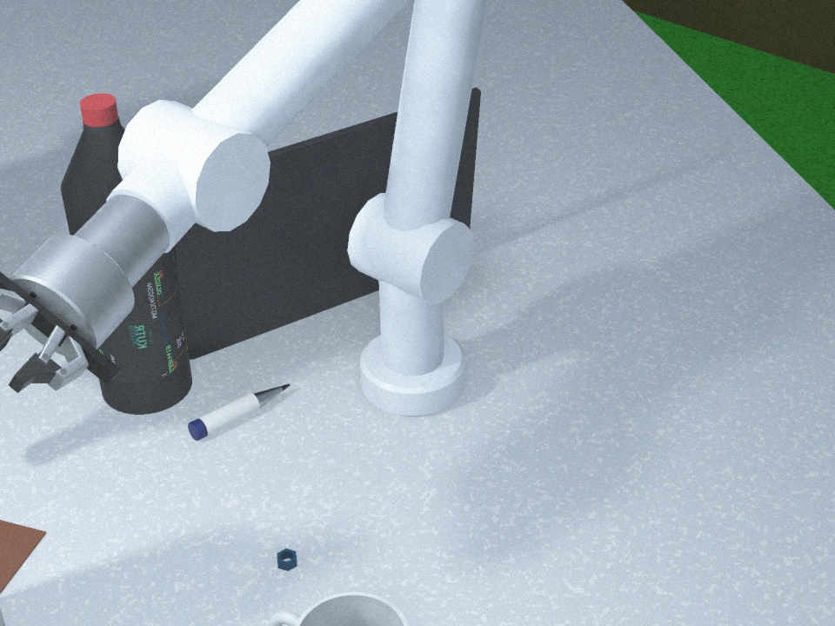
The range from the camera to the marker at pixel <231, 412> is 1.26 m.
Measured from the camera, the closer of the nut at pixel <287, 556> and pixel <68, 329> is pixel <68, 329>.
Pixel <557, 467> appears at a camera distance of 1.21 m.
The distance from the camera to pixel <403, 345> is 1.25 m.
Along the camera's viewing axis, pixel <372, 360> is 1.29 m out.
